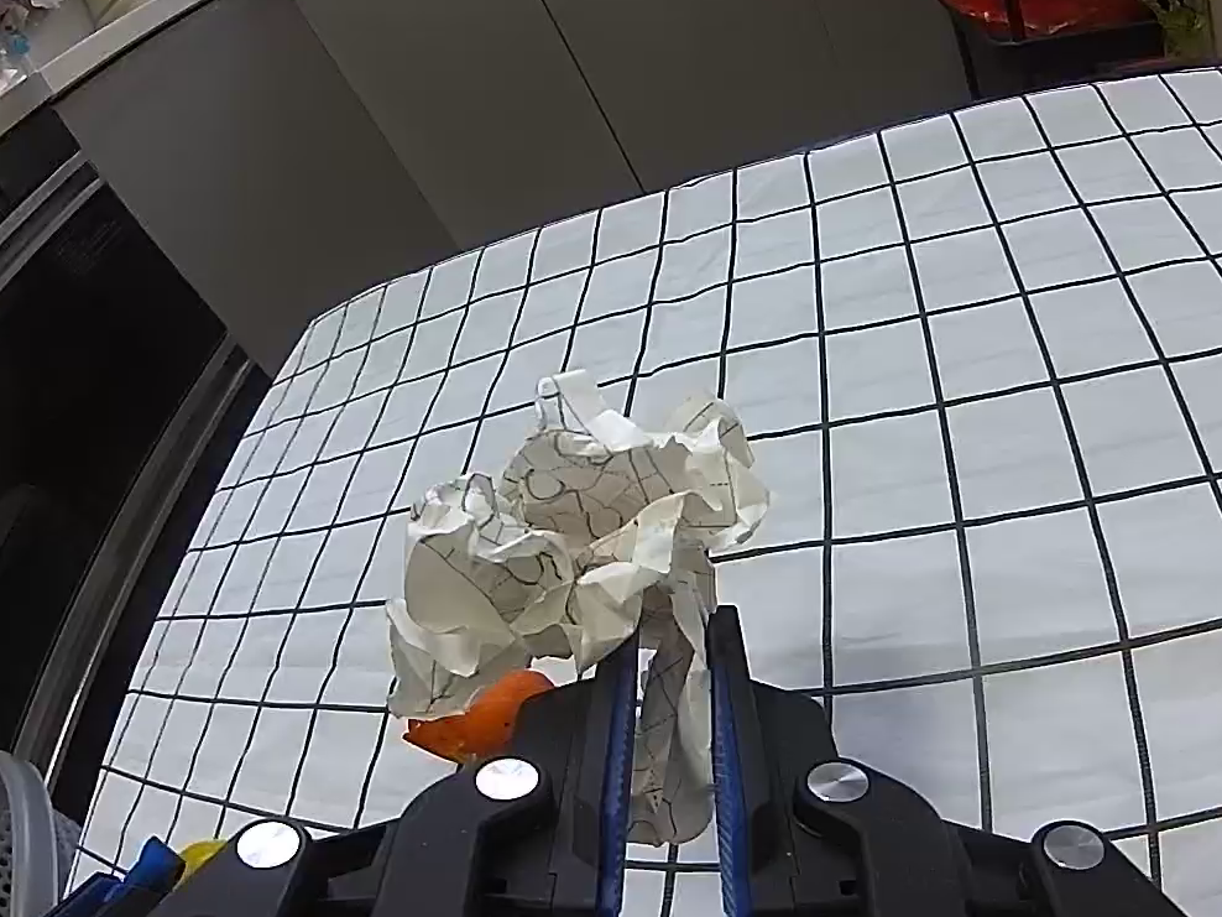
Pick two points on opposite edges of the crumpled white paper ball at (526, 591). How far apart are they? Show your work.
Actual size ~ 4.4 cm
Edge pixels: (403, 569), (706, 625)
Size in the image = sqrt((706 - 403)**2 + (625 - 569)**2) = 308 px
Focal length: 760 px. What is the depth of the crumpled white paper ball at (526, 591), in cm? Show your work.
Distance from the camera = focal length * actual size / size in the image = 760 * 4.4 / 308 = 10.9 cm
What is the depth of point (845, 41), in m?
0.928
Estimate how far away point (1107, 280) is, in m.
0.239
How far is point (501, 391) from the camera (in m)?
0.347
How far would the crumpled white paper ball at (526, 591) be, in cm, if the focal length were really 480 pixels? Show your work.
Distance from the camera = focal length * actual size / size in the image = 480 * 4.4 / 308 = 6.9 cm
